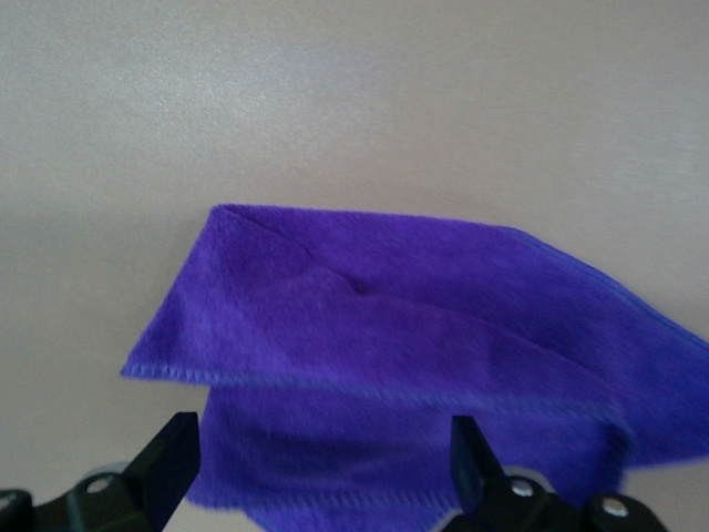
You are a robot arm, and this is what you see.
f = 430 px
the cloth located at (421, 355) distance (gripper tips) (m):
0.046
